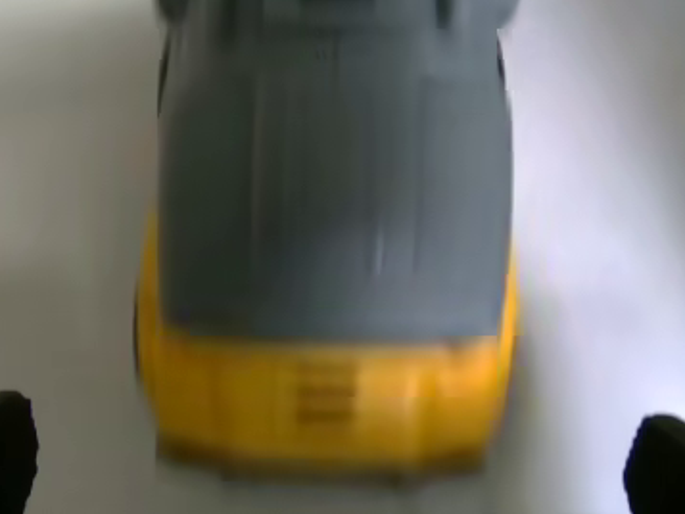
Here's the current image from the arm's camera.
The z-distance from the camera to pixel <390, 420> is 3.4 in.
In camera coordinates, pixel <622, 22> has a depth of 5.9 in.
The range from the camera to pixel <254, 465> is 3.4 in.
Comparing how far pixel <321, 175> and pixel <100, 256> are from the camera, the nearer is pixel <321, 175>.
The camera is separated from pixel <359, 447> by 3.4 in.
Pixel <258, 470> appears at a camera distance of 3.5 in.
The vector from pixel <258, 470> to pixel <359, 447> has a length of 0.6 in.
